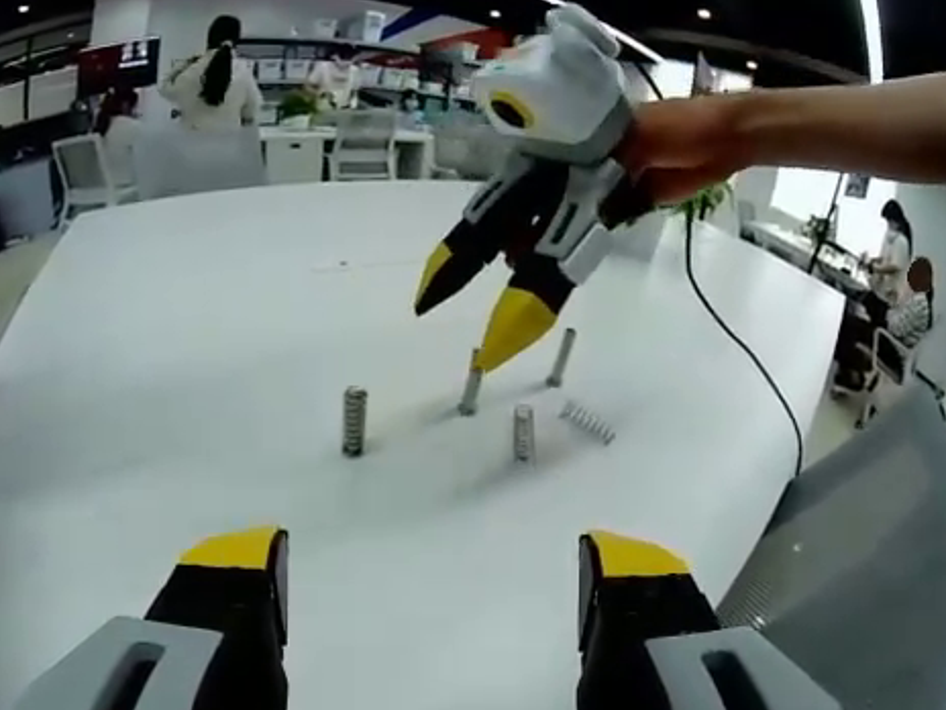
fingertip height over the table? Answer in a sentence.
I'd estimate 0.123m.
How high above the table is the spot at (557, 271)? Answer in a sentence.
It's 0.161m up.
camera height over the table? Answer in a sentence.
It's 0.230m up.
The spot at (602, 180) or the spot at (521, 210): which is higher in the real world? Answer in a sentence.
The spot at (602, 180) is higher.
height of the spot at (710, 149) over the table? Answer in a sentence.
Its height is 0.246m.
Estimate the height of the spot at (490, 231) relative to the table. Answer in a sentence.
It's 0.160m up.
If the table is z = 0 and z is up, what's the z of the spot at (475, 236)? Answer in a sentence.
It's 0.156m up.
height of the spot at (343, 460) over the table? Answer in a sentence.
It's 0.000m up.
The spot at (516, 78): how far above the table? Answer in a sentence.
It's 0.254m up.
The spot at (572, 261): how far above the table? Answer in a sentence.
Its height is 0.167m.
